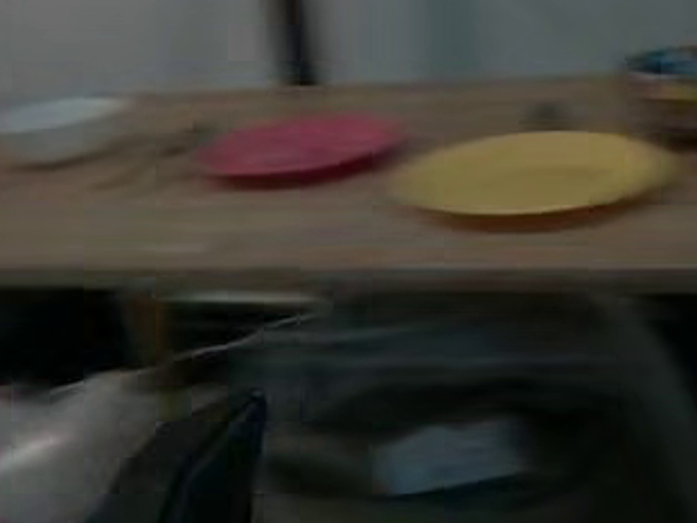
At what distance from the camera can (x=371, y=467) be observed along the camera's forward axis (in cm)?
86.4

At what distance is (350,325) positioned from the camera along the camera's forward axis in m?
1.08

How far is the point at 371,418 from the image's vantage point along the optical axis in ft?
2.95

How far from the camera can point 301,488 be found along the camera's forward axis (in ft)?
2.96

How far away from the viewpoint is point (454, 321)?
1.03 metres

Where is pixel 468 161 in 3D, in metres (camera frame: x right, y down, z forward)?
(0.100, -0.083, 0.754)

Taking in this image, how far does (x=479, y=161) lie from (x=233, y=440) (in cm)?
67.2

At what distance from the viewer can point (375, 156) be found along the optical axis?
2.769ft

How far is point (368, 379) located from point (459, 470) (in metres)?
0.16

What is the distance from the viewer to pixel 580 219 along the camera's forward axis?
2.053 feet

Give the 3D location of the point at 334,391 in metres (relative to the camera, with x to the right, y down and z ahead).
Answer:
(-0.013, 0.137, 0.971)

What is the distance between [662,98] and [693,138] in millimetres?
43

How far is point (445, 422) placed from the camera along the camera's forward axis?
0.86 m

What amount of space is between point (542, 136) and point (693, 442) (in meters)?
0.38

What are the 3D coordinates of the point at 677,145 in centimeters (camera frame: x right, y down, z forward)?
(27.9, -9.9, 75.4)

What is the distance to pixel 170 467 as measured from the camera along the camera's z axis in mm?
89
